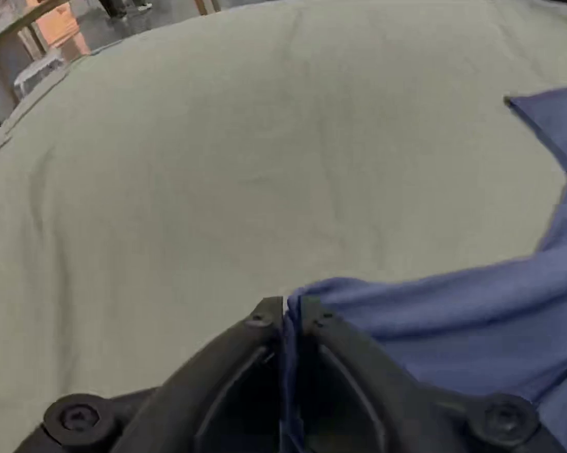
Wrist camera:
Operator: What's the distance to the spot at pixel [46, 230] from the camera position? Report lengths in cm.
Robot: approximately 28.9 cm
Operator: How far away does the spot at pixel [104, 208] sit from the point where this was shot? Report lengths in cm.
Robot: approximately 29.3 cm
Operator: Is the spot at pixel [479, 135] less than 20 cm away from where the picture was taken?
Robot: no
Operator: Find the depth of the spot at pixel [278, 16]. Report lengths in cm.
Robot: approximately 57.0 cm
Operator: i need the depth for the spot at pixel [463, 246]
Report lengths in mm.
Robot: approximately 203 mm
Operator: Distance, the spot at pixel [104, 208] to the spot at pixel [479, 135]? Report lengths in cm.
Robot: approximately 42.4 cm
